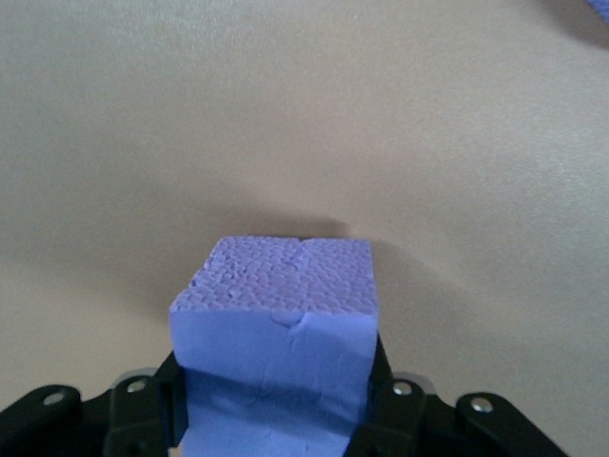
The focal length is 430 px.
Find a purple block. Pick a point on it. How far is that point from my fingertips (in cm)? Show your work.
Where the fingertips would meet: pixel (282, 361), depth ≈ 16.4 cm
Purple block: pixel (273, 324), depth ≈ 11.8 cm
Ahead = object depth - fingertip depth = 11.8 - 16.4 = -4.6 cm
Right of the fingertips ≈ 0.0 cm
Down from the fingertips ≈ -2.8 cm
Total distance = √(ahead² + right² + down²) = √((-4.6)² + 0.0² + (-2.8)²) = 5.4 cm
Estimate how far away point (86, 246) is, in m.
0.201
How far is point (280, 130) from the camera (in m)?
0.179
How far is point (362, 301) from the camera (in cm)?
12.3
